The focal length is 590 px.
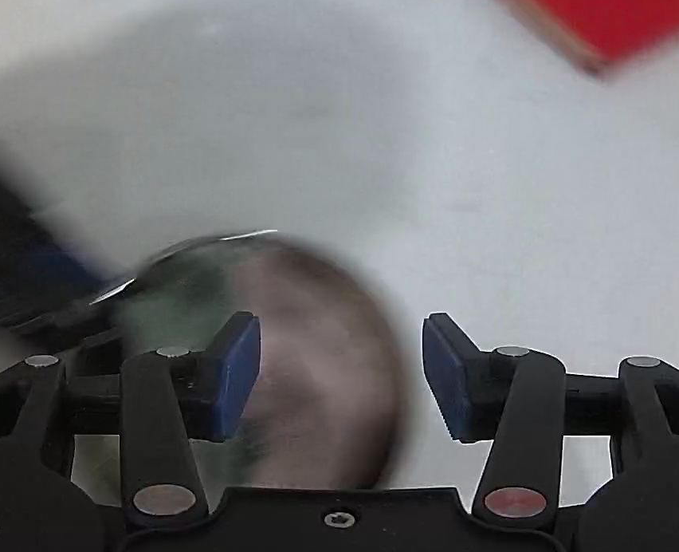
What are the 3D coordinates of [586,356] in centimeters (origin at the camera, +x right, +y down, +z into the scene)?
(11.8, 4.1, 26.8)

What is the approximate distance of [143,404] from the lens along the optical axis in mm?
82

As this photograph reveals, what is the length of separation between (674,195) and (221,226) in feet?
0.857

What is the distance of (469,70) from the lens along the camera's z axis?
0.358 m

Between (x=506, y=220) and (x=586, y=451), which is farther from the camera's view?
(x=506, y=220)

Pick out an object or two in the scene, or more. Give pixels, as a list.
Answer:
- cloth (319,415)
- bowl (201,251)

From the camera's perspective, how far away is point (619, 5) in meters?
0.369

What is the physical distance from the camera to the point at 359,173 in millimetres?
320

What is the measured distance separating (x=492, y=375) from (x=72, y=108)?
0.338 metres

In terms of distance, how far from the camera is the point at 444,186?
316mm

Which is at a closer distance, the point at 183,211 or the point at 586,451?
the point at 586,451

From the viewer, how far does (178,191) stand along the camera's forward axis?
314 millimetres

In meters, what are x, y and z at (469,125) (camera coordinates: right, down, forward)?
(0.076, -0.087, 0.336)

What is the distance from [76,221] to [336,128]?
15.8cm

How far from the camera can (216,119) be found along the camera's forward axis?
0.339 m

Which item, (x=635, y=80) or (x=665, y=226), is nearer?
(x=665, y=226)

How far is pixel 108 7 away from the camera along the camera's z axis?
39.3cm

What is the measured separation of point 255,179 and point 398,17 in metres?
0.167
